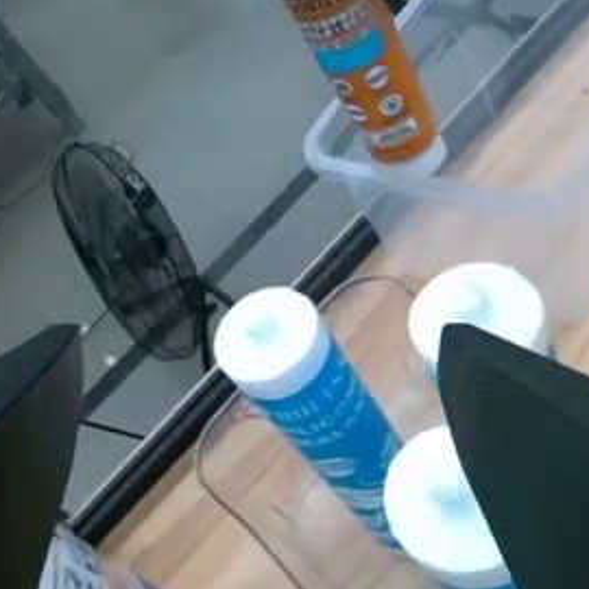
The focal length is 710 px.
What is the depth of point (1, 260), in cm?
251.5
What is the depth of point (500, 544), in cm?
9.0
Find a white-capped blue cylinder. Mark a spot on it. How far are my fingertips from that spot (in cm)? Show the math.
Where the fingertips would meet: pixel (267, 361), depth ≈ 11.0 cm
White-capped blue cylinder: pixel (280, 361), depth ≈ 29.0 cm
Ahead = object depth - fingertip depth = 29.0 - 11.0 = 18.0 cm
Right of the fingertips ≈ 2.2 cm
Down from the fingertips ≈ 3.1 cm
Straight-line distance = √(ahead² + right² + down²) = √(18.0² + 2.2² + 3.1²) = 18.4 cm
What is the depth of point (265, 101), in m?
2.413
